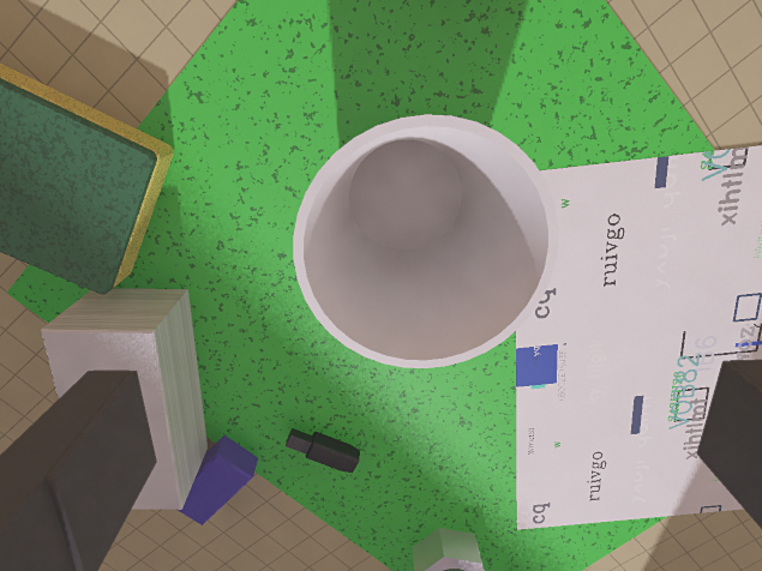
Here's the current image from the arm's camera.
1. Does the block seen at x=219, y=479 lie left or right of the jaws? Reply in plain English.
I'd say left.
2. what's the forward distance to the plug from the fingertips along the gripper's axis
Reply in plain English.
About 141 mm.
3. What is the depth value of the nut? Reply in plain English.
Its depth is about 287 mm.
